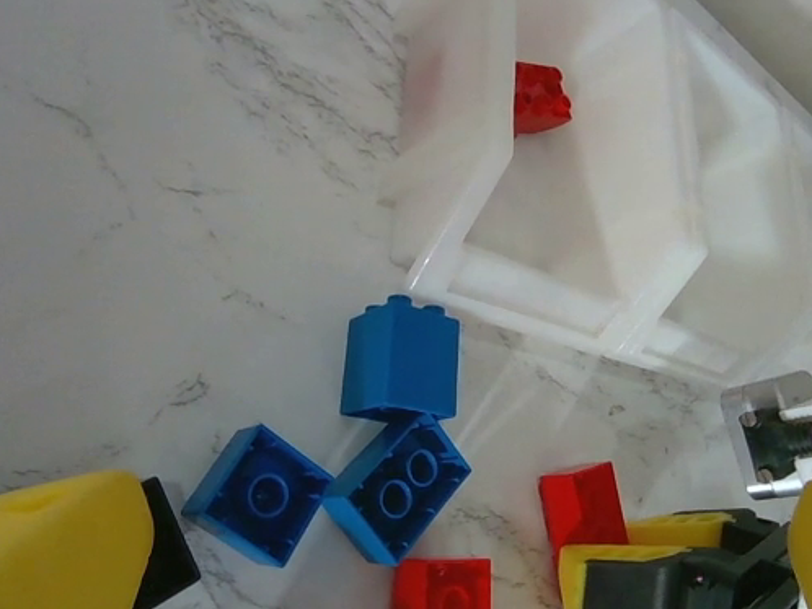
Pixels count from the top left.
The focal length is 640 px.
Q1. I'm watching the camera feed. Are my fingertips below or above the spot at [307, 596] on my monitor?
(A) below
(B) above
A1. B

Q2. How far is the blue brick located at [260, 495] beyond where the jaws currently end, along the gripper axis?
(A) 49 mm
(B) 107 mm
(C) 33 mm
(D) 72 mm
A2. D

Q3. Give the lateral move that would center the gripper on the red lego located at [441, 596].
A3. 10 mm to the left

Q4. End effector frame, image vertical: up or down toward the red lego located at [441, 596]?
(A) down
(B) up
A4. A

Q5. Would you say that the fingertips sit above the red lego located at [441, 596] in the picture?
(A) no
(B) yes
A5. B

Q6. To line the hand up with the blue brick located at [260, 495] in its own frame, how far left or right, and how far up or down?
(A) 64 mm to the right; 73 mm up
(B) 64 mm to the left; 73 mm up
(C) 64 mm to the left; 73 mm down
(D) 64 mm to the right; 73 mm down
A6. C

